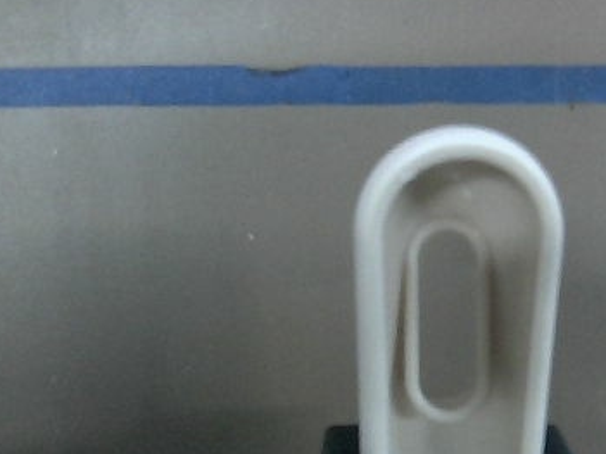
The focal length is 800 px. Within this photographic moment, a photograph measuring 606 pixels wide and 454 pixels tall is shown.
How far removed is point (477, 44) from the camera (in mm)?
209

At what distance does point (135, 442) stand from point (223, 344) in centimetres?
3.6

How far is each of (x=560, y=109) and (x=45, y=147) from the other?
0.445 feet

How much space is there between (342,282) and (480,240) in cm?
7.5

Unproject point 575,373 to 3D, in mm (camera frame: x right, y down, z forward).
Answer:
(74, 40, 208)

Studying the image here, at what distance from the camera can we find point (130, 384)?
0.219 meters

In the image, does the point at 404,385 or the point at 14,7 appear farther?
the point at 14,7

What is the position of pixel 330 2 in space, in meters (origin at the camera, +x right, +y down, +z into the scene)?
(0.007, -0.058, 0.212)

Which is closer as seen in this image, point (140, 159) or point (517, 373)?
point (517, 373)

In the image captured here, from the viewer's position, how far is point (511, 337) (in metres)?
0.139

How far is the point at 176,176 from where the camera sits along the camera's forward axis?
217mm

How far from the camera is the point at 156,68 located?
0.216m

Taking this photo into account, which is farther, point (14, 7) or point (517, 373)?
point (14, 7)

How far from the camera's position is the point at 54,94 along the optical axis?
0.219 meters

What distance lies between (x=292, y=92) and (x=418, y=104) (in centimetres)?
3.3

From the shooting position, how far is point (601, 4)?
0.675 ft

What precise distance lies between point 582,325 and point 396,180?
0.350 feet

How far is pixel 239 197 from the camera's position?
21.5 centimetres

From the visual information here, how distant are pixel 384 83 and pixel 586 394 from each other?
3.92 inches

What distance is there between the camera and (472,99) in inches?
8.24

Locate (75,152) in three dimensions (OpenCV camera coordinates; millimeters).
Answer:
(-59, -19, 219)
